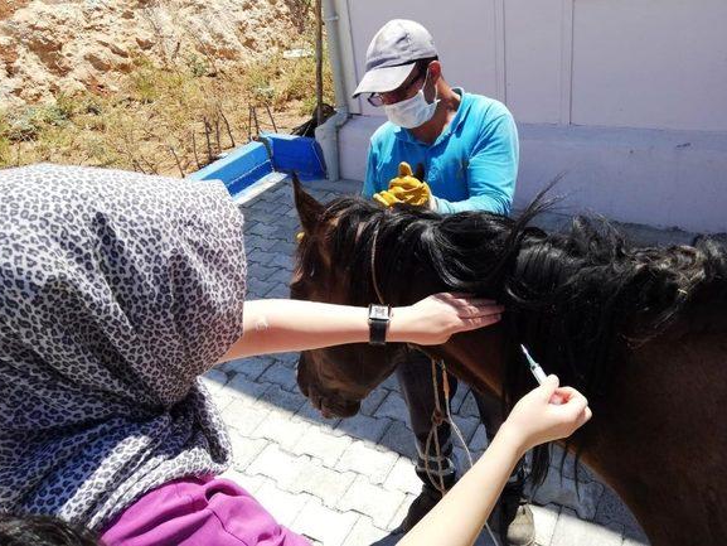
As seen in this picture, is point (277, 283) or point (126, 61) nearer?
point (277, 283)

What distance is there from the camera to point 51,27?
29.0 ft

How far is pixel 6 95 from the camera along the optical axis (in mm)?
8365

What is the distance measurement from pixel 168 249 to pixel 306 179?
597cm

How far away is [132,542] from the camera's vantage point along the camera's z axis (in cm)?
89

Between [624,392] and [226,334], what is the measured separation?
3.03 feet

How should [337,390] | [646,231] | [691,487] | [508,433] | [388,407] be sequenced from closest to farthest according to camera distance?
[508,433] → [691,487] → [337,390] → [388,407] → [646,231]

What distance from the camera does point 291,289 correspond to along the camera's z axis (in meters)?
1.94

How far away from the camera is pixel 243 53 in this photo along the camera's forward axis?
10362mm

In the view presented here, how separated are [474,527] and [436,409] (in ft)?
3.44

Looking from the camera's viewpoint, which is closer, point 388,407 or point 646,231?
point 388,407

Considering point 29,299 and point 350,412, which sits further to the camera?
point 350,412

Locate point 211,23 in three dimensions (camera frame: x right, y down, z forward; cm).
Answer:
(-262, -428, 1027)

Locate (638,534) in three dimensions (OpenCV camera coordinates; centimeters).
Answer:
(125, 118, 271)

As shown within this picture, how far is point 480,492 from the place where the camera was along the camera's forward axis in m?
1.01

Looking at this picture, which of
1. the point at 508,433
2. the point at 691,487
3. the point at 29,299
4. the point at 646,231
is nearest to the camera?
the point at 29,299

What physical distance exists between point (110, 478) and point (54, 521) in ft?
0.52

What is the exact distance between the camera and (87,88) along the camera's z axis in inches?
352

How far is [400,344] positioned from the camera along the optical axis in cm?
193

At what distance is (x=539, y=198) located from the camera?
5.10 feet

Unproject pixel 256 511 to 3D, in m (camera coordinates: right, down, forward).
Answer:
(-0.19, 0.41, 1.04)

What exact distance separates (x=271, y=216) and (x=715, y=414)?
5.25 metres

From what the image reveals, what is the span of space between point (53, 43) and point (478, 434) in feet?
28.4
